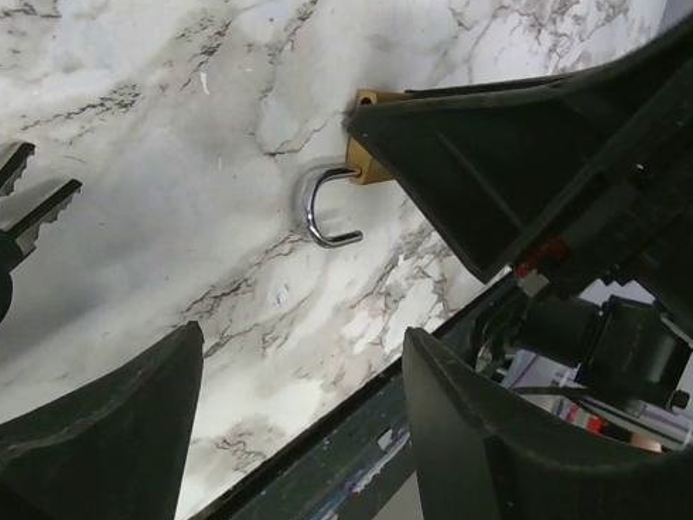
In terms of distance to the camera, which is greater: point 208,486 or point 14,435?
point 208,486

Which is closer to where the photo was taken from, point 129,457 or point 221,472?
point 129,457

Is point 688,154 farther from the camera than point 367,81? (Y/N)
N

